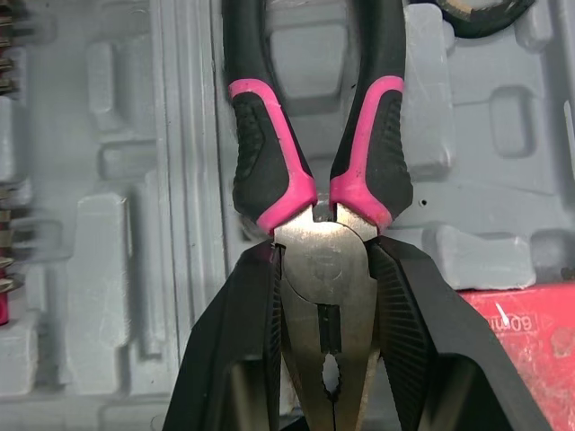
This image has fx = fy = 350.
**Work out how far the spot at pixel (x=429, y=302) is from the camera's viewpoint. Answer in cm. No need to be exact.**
6 cm.

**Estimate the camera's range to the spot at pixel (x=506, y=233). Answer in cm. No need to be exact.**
11 cm.

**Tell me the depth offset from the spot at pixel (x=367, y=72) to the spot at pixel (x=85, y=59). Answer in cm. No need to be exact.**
3 cm.

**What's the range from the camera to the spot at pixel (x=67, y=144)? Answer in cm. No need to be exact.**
12 cm.

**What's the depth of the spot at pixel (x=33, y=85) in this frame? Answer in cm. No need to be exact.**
12 cm.

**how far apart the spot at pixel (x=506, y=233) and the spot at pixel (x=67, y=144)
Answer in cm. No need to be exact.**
15 cm.

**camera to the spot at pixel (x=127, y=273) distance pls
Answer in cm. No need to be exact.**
11 cm.

